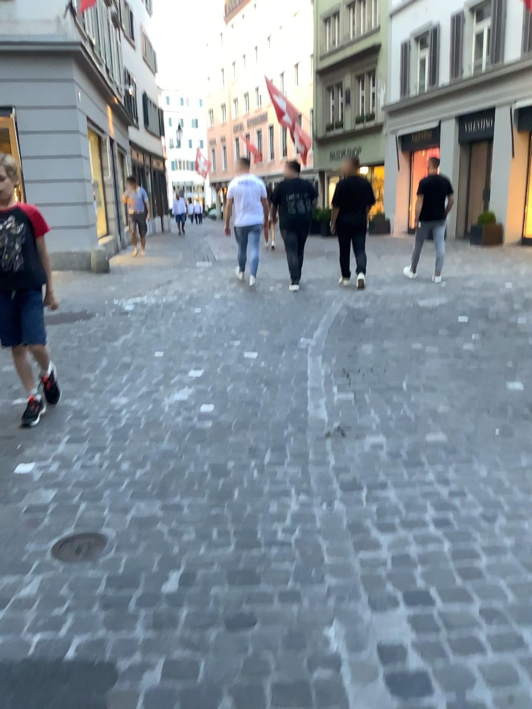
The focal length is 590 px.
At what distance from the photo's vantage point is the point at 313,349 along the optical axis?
4.93 m

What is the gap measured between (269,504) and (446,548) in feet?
2.33

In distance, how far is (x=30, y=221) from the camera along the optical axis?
3.13m

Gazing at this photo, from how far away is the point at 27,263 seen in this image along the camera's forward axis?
312cm

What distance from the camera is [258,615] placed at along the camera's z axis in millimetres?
1739

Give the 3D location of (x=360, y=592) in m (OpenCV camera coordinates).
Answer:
(0.30, 0.77, 1.84)

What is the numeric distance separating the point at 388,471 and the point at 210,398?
139cm

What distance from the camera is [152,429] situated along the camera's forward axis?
10.4ft

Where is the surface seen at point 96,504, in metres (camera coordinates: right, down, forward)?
(-0.68, 0.64, 2.38)

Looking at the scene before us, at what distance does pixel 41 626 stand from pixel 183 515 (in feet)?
2.30

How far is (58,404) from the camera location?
357cm

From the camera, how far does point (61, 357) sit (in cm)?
463

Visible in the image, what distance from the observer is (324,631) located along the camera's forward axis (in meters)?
1.67

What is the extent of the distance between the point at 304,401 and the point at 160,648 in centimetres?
219

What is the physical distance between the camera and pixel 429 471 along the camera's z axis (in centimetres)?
264

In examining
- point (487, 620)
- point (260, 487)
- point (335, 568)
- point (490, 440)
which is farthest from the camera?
point (490, 440)

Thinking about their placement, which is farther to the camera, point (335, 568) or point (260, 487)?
point (260, 487)

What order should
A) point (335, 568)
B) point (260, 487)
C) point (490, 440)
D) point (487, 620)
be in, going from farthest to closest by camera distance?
1. point (490, 440)
2. point (260, 487)
3. point (335, 568)
4. point (487, 620)

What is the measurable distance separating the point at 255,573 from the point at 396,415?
5.47ft

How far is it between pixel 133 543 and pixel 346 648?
86 cm

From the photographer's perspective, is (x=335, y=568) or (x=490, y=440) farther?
(x=490, y=440)

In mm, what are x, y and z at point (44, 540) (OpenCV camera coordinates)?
(-801, 702, 2135)
